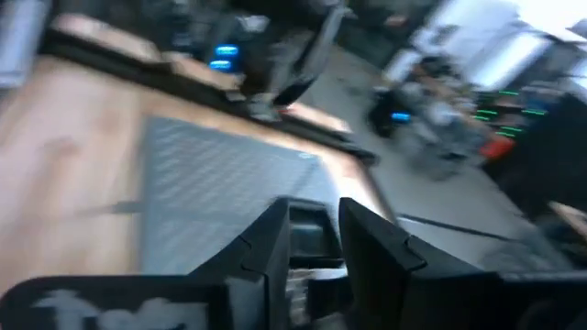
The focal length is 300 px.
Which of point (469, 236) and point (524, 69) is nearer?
point (469, 236)

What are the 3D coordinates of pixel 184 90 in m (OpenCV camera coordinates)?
(-0.214, -0.146, 0.595)

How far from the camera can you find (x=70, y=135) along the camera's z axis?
1.326 ft

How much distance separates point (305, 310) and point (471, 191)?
477.9 centimetres

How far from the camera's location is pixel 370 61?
16.664ft

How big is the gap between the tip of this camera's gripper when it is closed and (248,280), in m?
0.057

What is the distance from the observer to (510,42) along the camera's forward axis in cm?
399.0

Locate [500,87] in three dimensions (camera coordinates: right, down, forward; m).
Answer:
(2.932, -1.065, 4.152)

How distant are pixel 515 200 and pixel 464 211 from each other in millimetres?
1384

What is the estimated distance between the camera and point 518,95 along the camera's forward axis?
4.045 m

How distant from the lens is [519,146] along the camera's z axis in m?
4.260

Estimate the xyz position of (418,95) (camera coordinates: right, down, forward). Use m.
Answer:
(1.608, -0.857, 3.769)

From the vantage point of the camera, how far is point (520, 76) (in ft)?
13.132

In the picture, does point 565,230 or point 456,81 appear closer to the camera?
point 565,230

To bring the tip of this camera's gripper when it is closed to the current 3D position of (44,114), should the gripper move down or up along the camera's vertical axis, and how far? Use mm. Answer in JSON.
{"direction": "up", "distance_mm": 86}

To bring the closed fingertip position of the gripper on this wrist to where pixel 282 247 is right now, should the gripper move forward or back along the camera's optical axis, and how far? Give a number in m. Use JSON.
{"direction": "back", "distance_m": 0.028}

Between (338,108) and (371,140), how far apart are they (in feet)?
1.897

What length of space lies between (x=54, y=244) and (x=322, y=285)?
0.283 m

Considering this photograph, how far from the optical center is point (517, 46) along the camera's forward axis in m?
3.949

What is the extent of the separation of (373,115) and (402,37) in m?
1.724

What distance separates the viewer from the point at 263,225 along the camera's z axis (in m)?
0.082

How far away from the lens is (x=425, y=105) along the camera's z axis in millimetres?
3678

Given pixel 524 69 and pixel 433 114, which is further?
pixel 524 69

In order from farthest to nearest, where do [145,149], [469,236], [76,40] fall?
[469,236], [76,40], [145,149]

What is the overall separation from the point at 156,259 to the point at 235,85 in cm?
60.7

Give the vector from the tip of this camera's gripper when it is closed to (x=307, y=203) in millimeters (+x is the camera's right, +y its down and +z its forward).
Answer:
(4, 20, 173)

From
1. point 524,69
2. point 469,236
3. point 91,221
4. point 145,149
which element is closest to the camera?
point 145,149
